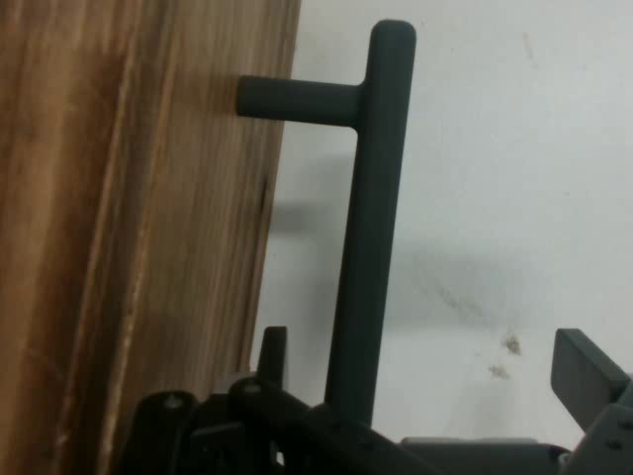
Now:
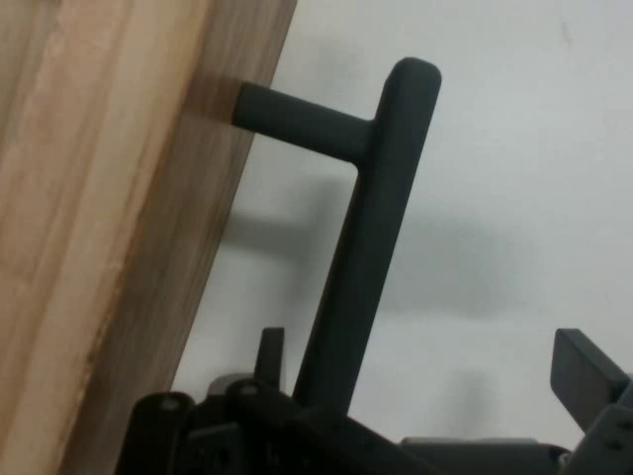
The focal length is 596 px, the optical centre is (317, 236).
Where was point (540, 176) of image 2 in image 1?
out of view
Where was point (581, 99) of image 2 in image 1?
out of view
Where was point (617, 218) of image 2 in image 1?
out of view
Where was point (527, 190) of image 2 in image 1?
out of view
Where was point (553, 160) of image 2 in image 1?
out of view
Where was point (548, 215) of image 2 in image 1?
out of view
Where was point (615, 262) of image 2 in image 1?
out of view
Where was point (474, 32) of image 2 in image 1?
out of view
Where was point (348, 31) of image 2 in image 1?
out of view
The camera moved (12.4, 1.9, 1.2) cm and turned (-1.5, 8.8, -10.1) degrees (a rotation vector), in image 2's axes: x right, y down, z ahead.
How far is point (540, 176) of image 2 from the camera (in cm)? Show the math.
In image 1: out of view, so can't triangulate
Depth by eye ≈ 25.6 cm
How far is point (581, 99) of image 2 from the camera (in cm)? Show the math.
In image 1: out of view, so can't triangulate
Depth by eye ≈ 26.0 cm
